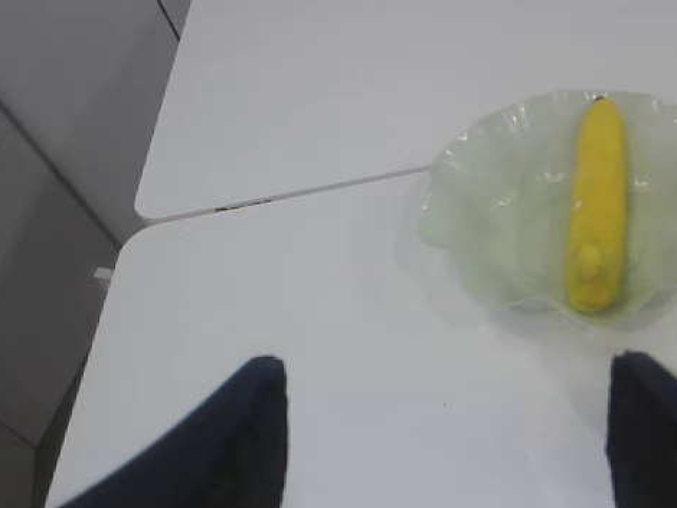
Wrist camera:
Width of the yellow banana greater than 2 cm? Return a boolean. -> True
